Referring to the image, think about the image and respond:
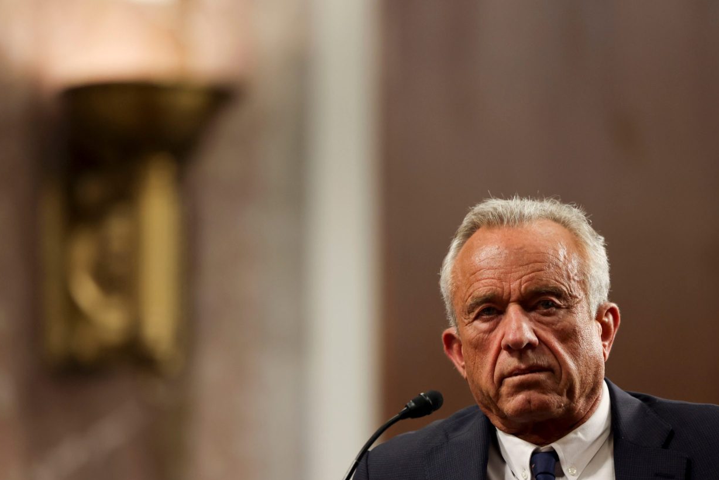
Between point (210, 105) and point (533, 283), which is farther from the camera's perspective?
point (210, 105)

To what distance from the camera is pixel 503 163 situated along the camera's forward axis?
22.4 ft

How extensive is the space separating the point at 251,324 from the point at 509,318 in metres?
2.62

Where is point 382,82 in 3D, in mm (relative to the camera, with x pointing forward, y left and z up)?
(6761, -79, 534)

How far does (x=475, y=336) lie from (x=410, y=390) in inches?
102

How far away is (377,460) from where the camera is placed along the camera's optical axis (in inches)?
177

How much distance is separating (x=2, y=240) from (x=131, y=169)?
0.46 metres

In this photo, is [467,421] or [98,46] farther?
[98,46]

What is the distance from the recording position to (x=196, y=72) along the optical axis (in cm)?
645

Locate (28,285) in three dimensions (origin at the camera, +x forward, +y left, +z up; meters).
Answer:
(6.30, 1.04, -0.14)

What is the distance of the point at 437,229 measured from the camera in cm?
674

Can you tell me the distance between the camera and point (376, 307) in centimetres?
669

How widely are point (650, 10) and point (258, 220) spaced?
1.58 m

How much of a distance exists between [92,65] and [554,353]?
2.76 m

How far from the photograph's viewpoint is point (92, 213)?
6286mm

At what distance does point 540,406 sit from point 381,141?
9.56 ft

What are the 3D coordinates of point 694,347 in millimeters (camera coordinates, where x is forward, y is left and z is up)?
(6845, -1150, -368)

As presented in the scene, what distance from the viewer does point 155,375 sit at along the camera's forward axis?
6342 millimetres

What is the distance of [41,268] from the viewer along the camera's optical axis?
629 cm

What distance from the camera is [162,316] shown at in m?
6.35
